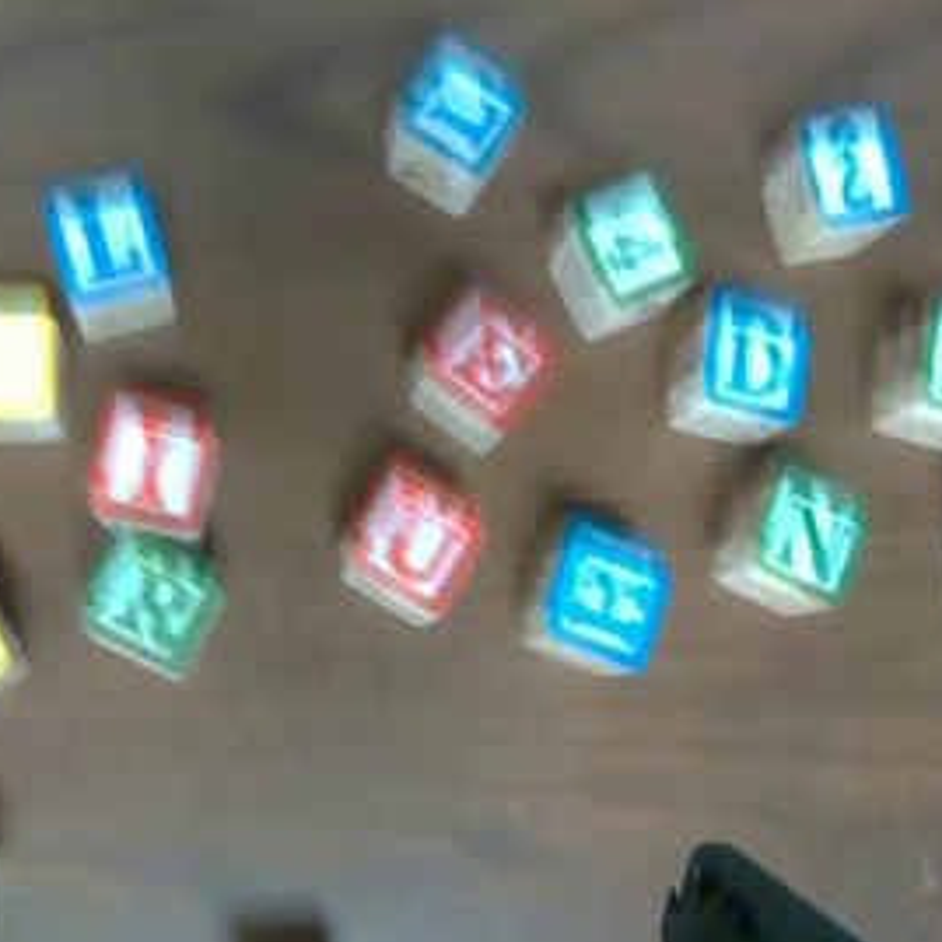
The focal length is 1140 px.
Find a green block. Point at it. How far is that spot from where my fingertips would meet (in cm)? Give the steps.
Where the fingertips would meet: at (308, 911), depth ≈ 9.5 cm
Green block: at (152, 593), depth ≈ 31.6 cm
Forward = object depth − fingertip depth = 31.6 − 9.5 = 22.1 cm
Right of the fingertips ≈ -4.5 cm
Down from the fingertips ≈ -1.0 cm
Distance = √(forward² + right² + down²) = √(22.1² + (-4.5)² + (-1.0)²) = 22.6 cm
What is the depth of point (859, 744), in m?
0.354
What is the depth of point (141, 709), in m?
0.338
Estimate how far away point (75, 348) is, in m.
0.355
